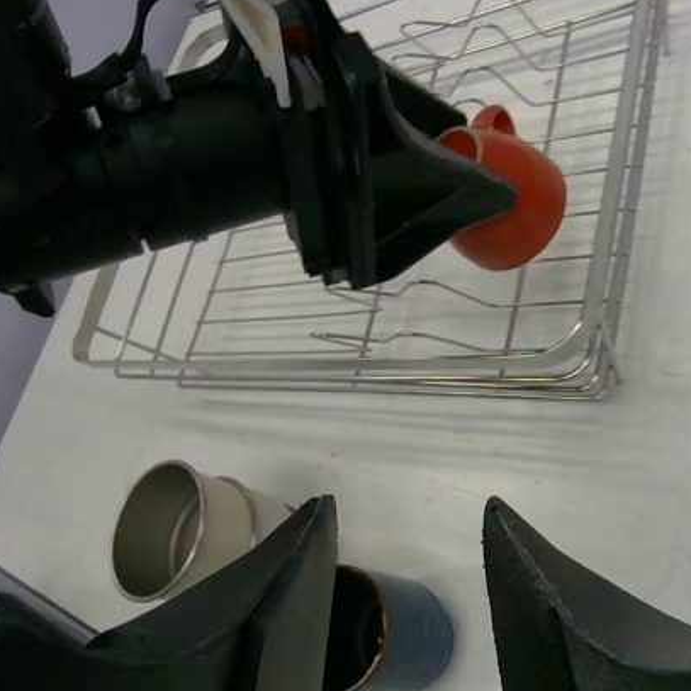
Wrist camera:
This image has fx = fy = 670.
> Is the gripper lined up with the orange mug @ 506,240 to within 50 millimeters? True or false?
False.
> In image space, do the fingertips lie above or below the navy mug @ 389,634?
Above.
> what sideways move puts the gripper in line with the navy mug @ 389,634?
9 millimeters to the left.
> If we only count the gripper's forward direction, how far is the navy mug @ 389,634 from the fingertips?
31 millimeters.
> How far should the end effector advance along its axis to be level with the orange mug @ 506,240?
171 millimeters.
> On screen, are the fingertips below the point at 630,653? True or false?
False.
